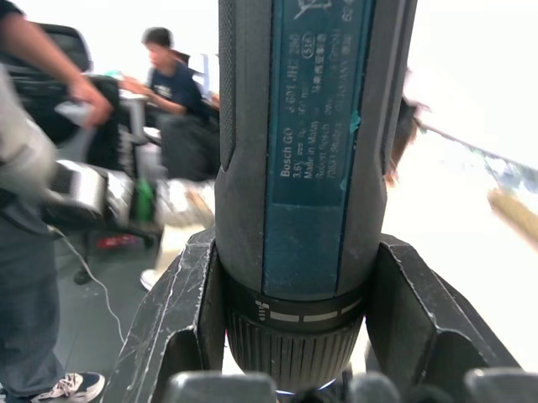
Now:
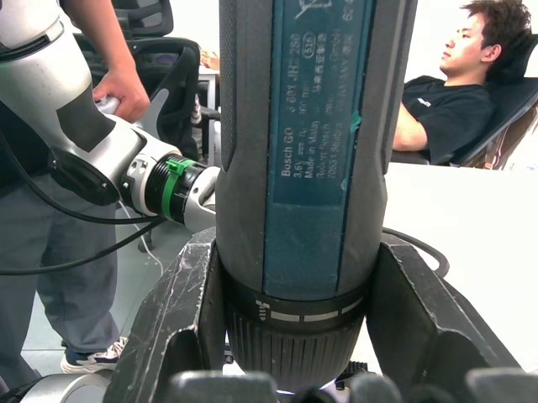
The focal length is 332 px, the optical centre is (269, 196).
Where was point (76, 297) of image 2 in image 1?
[18, 340]
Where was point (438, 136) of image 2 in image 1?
hidden
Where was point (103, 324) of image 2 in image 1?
[47, 363]
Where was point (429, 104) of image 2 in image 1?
hidden
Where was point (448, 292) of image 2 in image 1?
on the gripper
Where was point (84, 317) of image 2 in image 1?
[27, 359]
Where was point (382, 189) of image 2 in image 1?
on the gripper
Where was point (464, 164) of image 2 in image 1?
hidden
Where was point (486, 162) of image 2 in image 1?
hidden
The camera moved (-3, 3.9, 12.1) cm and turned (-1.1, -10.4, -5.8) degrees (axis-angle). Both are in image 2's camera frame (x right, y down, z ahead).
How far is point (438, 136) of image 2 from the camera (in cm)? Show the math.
In image 1: hidden, so can't triangulate
Depth by eye ≈ 96.8 cm
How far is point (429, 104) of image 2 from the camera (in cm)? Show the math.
In image 1: hidden, so can't triangulate
Depth by eye ≈ 104.2 cm
